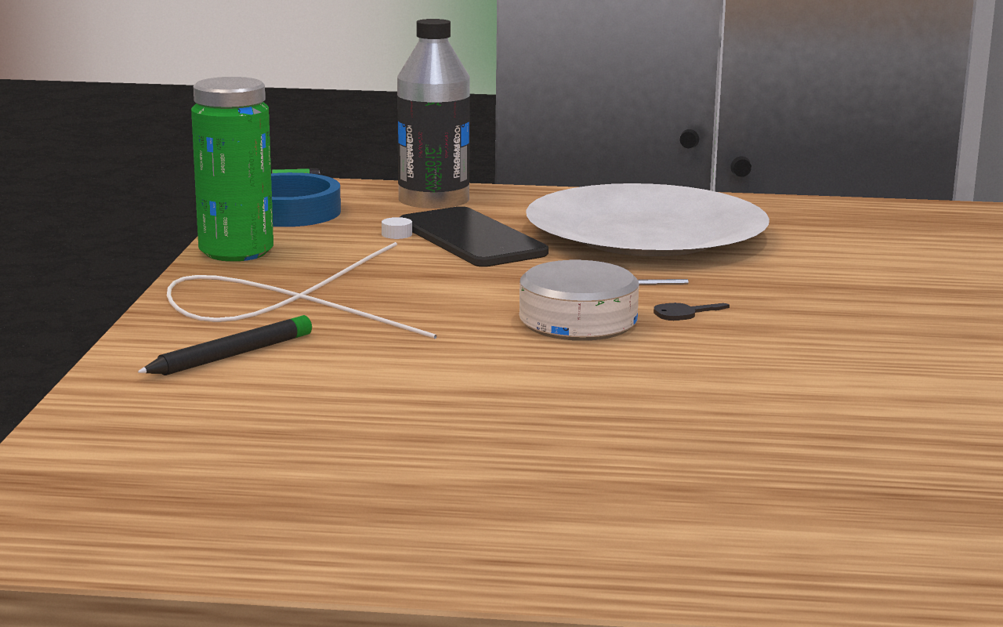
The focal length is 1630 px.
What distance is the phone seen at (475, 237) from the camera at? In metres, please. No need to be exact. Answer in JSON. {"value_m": 1.3}
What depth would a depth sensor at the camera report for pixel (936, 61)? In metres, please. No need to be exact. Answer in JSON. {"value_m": 2.2}
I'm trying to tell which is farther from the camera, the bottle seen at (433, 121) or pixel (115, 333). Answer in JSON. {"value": "bottle seen at (433, 121)"}
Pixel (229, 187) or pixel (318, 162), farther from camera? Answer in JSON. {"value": "pixel (318, 162)"}
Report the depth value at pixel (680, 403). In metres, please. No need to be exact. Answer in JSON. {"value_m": 1.0}
